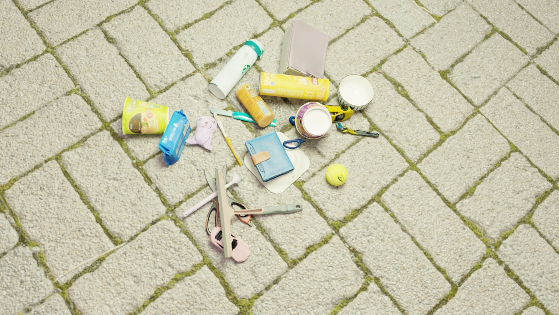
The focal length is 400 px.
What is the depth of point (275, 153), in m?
1.142
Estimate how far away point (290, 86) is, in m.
1.187
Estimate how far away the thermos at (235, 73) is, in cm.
128.0
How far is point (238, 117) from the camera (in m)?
1.243
